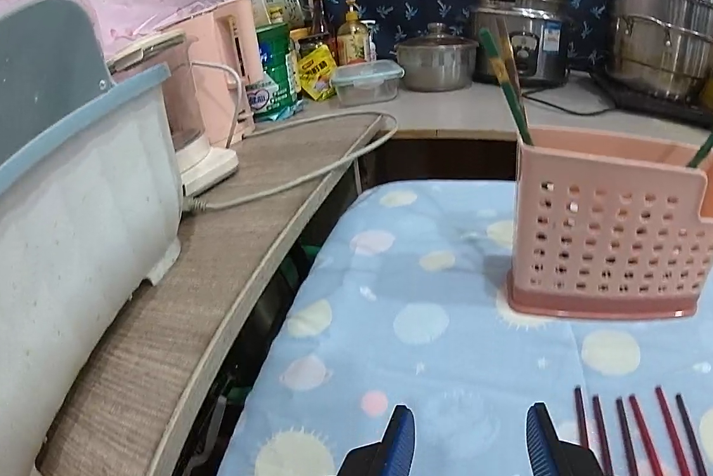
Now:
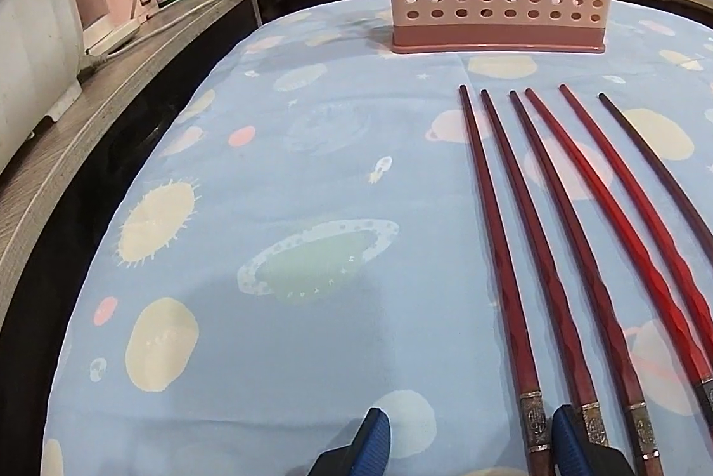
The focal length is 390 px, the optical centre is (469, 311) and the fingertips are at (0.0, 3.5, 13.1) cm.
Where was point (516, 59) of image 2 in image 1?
[623, 342]
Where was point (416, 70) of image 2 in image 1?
[536, 350]
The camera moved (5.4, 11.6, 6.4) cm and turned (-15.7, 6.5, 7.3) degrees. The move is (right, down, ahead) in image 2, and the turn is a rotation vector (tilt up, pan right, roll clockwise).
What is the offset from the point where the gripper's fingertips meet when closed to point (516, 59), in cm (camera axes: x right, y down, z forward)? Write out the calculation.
Match in image 1: (623, 342)
Lens distortion: too large to triangulate
Depth by eye: about 25.1 cm
Right of the camera: about 3.6 cm
Down from the camera: about -19.1 cm
Offset = (right, down, depth) - fingertips = (3.6, -19.1, 25.1) - (0.0, 3.5, 13.1) = (3.6, -22.6, 12.0) cm
Would closing now pinch that exact spot? no
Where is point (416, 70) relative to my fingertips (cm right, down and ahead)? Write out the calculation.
Match in image 1: (536, 350)
Lens distortion: too large to triangulate
Depth by eye: about 24.2 cm
Right of the camera: about -3.8 cm
Down from the camera: about -17.5 cm
Offset = (right, down, depth) - fingertips = (-3.8, -17.5, 24.2) - (0.0, 3.5, 13.1) = (-3.8, -21.0, 11.1) cm
Would closing now pinch that exact spot? no
